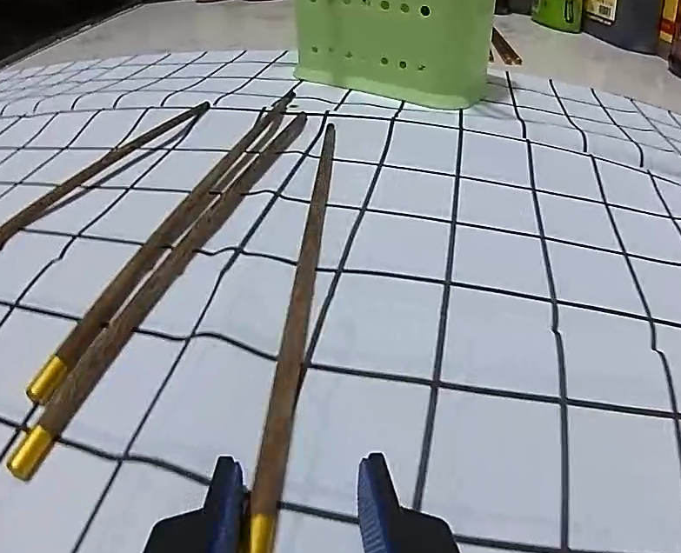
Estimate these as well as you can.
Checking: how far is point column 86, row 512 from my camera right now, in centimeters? 11.6
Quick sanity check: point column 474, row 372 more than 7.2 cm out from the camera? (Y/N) Y
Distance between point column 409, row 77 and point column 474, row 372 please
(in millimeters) 251
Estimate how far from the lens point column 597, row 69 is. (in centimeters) 50.1
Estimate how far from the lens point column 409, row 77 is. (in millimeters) 347
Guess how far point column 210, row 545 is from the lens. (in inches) 3.2
